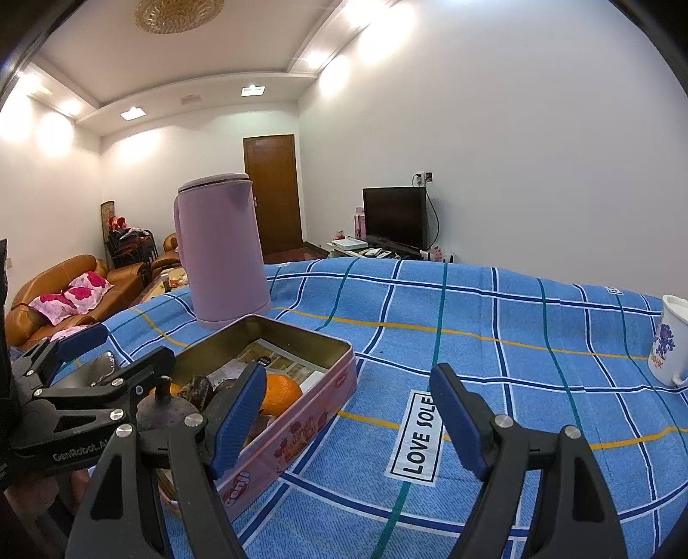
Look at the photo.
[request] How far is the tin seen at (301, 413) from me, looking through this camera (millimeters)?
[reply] It's roughly 171mm from the lens.
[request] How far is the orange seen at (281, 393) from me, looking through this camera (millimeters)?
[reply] It's roughly 191mm from the lens.
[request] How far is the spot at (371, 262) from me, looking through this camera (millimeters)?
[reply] It's roughly 439mm from the lens.
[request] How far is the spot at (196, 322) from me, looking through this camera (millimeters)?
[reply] It's roughly 397mm from the lens.
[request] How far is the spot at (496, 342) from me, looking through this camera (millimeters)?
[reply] It's roughly 287mm from the lens.
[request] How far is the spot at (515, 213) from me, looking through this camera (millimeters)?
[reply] It's roughly 1173mm from the lens.
